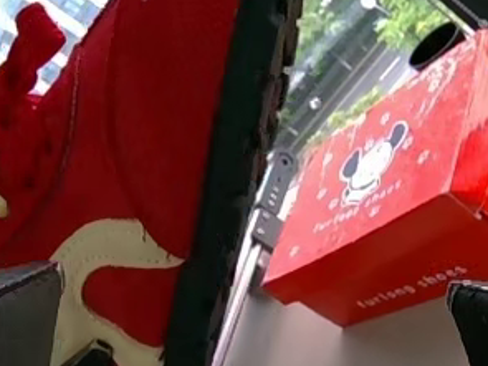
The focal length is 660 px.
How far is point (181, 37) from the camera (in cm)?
12.7
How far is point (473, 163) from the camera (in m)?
0.390
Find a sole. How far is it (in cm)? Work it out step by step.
Pixel: (262, 48)
Edge pixels: (205, 183), (255, 194)
Apparent size = √((255 - 205)² + (194 - 183)²) = 51 px
Real size ≈ 1.0 cm
Depth = focal length · real size / apparent size = 660 · 1.0 / 51 = 12.9 cm
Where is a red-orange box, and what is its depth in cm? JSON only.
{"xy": [421, 197], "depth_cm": 39.6}
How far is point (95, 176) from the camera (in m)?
0.139
